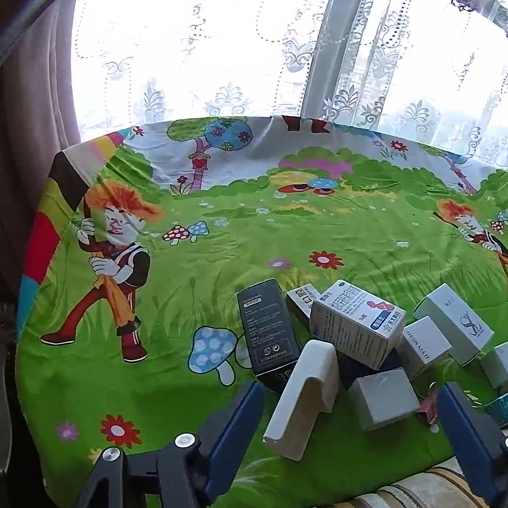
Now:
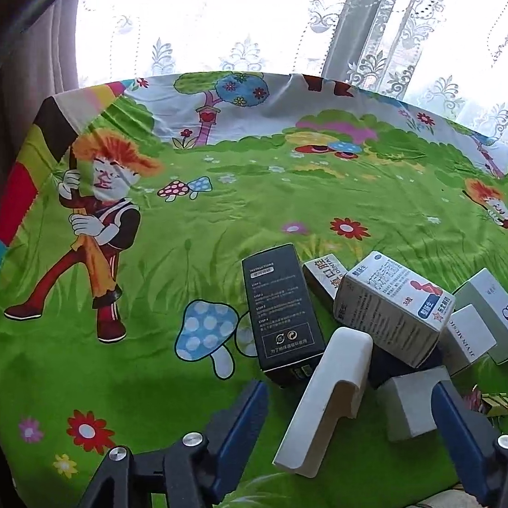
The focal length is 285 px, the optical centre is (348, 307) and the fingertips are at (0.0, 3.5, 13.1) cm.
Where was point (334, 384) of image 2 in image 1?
[304, 381]
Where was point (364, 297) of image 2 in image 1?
[330, 317]
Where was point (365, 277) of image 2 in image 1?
[330, 301]
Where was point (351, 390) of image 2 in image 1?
[318, 387]
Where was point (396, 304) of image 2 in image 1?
[353, 320]
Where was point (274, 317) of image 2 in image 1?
[263, 336]
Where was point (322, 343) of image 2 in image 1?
[298, 353]
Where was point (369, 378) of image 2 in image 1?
[341, 380]
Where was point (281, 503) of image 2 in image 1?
[275, 482]
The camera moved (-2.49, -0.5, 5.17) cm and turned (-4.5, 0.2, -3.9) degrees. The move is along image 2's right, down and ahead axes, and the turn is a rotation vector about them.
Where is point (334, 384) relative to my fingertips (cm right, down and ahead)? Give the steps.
Same point in image 1: (304, 381)
Lens distortion: small
Without the rotation = (304, 381) rotated by (4.5, -0.2, 3.9) degrees = (300, 354)
Disparity in x = 300 - 334 = -34 px
Pixels from centre = 300 - 348 = -48 px
Depth = (focal length * move right - pixels from centre * move ahead) / disparity = (285 * (-2.49) - (-48) * 5.17) / (-34) = (-709.65 - (-248.16)) / (-34) = -461.49 / (-34) = 13.6 cm
Right of the camera = (x - centre x) * depth / focal length = (334 - 348) * 13.6 / 285 = -0.7 cm
Down from the camera = (y - centre y) * depth / focal length = (384 - 307) * 13.6 / 285 = 3.7 cm
From the fingertips = (right, down, depth) - fingertips = (-0.7, 3.7, 13.6) - (0.0, 3.5, 13.1) = (-0.7, 0.2, 0.5) cm
Would the fingertips close on that exact spot? yes
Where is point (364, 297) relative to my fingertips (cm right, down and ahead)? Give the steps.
Same point in image 1: (330, 317)
Lens distortion: small
Without the rotation = (330, 317) rotated by (4.5, -0.2, 3.9) degrees = (329, 293)
Disparity in x = 329 - 364 = -35 px
Pixels from centre = 329 - 348 = -19 px
Depth = (focal length * move right - pixels from centre * move ahead) / disparity = (285 * (-2.49) - (-19) * 5.17) / (-35) = (-709.65 - (-98.23)) / (-35) = -611.42 / (-35) = 17.5 cm
Right of the camera = (x - centre x) * depth / focal length = (364 - 348) * 17.5 / 285 = 1.0 cm
Down from the camera = (y - centre y) * depth / focal length = (297 - 307) * 17.5 / 285 = -0.6 cm
From the fingertips = (right, down, depth) - fingertips = (1.0, -0.6, 17.5) - (0.0, 3.5, 13.1) = (1.0, -4.1, 4.4) cm
Would the fingertips close on that exact spot? no
